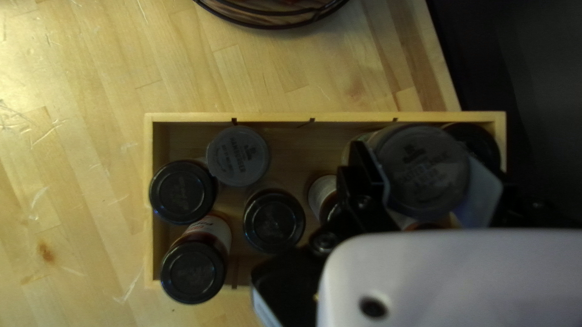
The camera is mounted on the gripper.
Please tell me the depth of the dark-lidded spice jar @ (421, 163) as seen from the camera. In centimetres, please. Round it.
About 14 cm from the camera.
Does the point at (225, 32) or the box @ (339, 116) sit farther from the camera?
My answer is the point at (225, 32).
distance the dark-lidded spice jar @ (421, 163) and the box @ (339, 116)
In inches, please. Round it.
4 in
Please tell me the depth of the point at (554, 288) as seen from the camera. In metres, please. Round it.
Estimated at 0.07 m.
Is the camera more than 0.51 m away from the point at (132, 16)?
no
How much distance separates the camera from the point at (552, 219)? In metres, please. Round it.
0.11 m, roughly.
